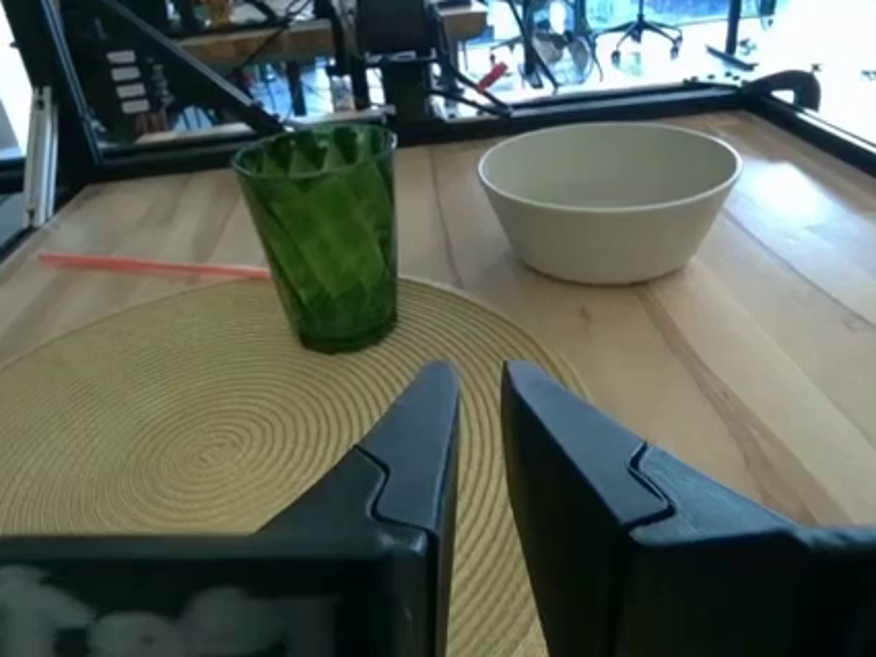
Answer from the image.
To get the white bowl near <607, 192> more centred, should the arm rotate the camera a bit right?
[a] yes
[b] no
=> a
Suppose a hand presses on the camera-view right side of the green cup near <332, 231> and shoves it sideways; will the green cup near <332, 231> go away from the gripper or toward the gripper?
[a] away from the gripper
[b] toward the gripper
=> a
